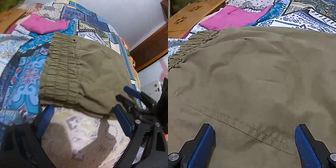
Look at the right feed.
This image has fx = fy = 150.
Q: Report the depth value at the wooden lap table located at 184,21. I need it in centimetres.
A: Around 65.7 cm
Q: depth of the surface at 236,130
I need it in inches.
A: Around 4.4 in
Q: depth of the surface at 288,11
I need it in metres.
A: Around 0.353 m
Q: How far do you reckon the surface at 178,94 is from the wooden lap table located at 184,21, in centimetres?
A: Around 66.5 cm
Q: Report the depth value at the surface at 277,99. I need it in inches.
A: Around 5.1 in
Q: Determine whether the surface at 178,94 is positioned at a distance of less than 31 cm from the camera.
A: Yes
